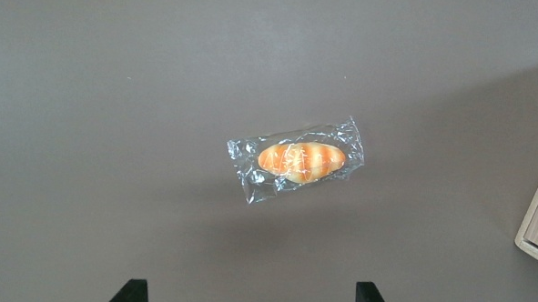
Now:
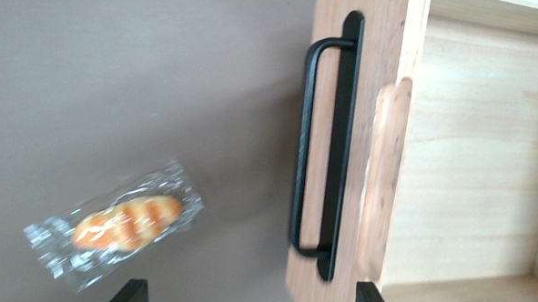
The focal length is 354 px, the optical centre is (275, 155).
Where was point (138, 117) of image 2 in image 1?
[333, 76]
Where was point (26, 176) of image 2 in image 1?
[240, 102]
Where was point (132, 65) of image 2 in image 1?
[340, 33]
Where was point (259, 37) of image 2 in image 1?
[449, 30]
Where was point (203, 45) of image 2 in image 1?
[400, 28]
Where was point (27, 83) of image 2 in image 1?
[263, 32]
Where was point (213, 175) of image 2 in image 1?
[377, 140]
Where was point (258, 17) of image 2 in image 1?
[453, 13]
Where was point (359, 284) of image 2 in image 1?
on the gripper
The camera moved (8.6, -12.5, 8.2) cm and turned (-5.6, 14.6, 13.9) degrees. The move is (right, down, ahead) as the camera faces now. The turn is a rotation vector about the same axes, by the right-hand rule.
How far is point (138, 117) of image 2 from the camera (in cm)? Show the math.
Same point in image 1: (333, 76)
Lens distortion: small
Corrected for the turn = (333, 76) rotated by (5.6, -14.6, -13.9) degrees = (218, 38)
Disparity in x = 218 - 138 = 80 px
Pixels from centre = 218 - 275 = -57 px
Depth = (focal length * move right - pixels from centre * move ahead) / disparity = (354 * 8.6 - (-57) * 8.2) / 80 = (3044.4 - (-467.4)) / 80 = 3511.8 / 80 = 43.9 cm
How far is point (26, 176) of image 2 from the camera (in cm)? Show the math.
Same point in image 1: (240, 102)
Lens distortion: small
Corrected for the turn = (240, 102) rotated by (5.6, -14.6, -13.9) degrees = (126, 84)
Disparity in x = 126 - 26 = 100 px
Pixels from centre = 126 - 275 = -149 px
Depth = (focal length * move right - pixels from centre * move ahead) / disparity = (354 * 8.6 - (-149) * 8.2) / 100 = (3044.4 - (-1221.8)) / 100 = 4266.2 / 100 = 42.7 cm
